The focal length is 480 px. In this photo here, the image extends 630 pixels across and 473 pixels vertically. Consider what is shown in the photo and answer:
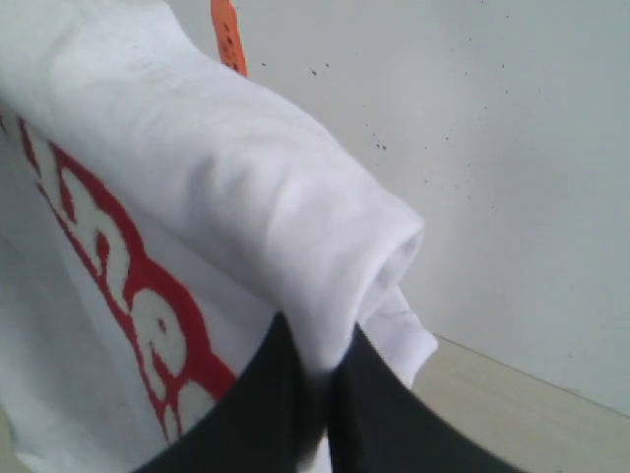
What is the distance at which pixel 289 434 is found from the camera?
0.234 ft

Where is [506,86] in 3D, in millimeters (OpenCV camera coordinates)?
(205, -137, 518)

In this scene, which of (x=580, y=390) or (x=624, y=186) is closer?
(x=624, y=186)

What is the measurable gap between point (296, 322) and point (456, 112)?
51.4 cm

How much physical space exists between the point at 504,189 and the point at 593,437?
35.3 cm

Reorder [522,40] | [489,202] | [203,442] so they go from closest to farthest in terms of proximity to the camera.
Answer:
[203,442] → [522,40] → [489,202]

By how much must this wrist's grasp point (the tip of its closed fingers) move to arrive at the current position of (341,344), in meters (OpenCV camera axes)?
(0.004, -0.008, -0.024)

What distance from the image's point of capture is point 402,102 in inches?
23.82

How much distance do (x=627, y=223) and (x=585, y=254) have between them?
0.062 meters

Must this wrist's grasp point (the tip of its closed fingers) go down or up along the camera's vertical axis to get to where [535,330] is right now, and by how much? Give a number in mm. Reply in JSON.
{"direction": "down", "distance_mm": 121}

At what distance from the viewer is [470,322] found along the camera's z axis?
2.396 feet

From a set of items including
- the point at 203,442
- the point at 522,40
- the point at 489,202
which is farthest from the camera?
the point at 489,202

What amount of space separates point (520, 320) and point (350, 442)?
673 mm

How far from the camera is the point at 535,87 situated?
19.70 inches

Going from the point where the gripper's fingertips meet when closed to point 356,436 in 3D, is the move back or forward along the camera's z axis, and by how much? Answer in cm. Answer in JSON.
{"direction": "back", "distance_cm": 5.0}

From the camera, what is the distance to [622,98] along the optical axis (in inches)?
17.97

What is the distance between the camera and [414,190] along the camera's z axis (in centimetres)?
66.1

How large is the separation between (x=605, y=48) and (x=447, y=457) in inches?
19.43

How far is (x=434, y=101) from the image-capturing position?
1.895ft

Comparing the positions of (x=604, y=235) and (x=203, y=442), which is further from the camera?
(x=604, y=235)

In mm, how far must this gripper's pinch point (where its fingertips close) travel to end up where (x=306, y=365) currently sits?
26

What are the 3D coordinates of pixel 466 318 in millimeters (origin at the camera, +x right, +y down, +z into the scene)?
(229, 154, 729)

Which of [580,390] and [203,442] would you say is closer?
[203,442]

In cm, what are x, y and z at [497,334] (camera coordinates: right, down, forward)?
(26.7, 17.2, 70.8)

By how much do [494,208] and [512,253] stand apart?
0.215ft

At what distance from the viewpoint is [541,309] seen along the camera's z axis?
0.636m

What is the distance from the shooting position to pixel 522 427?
66.3 cm
